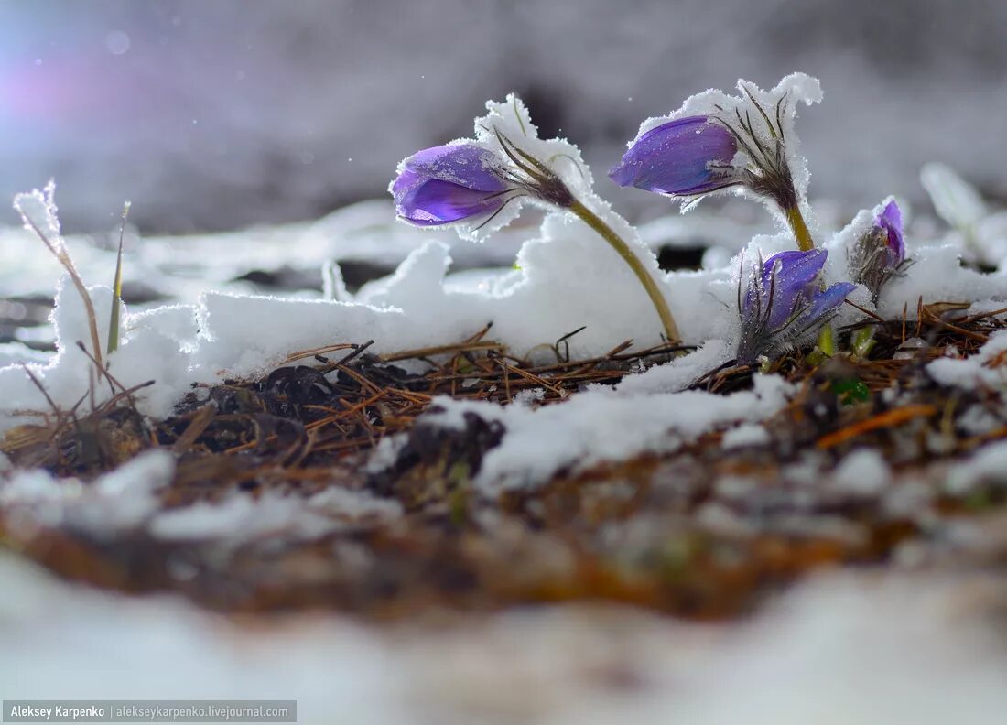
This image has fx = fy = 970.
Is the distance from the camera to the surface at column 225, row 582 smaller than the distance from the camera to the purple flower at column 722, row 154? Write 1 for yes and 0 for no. 1
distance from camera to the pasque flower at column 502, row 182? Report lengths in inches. 9.7
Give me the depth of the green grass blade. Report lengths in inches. 9.0
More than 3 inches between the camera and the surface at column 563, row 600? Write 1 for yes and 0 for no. 1
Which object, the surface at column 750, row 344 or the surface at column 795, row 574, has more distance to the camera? surface at column 750, row 344
